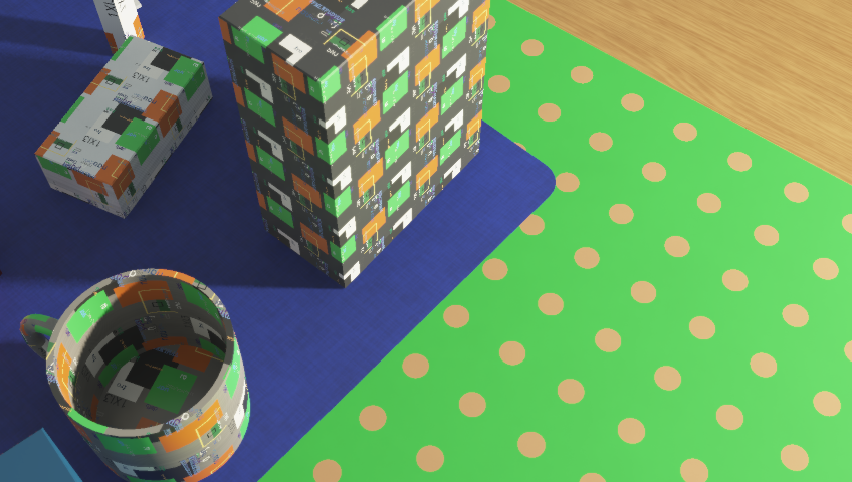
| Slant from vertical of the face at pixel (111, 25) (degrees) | 0 deg |
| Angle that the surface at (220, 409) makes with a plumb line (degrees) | 0 deg |
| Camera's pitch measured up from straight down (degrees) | 32 deg |
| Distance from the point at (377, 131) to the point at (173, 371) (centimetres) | 19.1cm |
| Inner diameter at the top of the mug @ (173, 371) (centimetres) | 8.8cm |
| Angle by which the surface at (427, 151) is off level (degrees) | 90 deg |
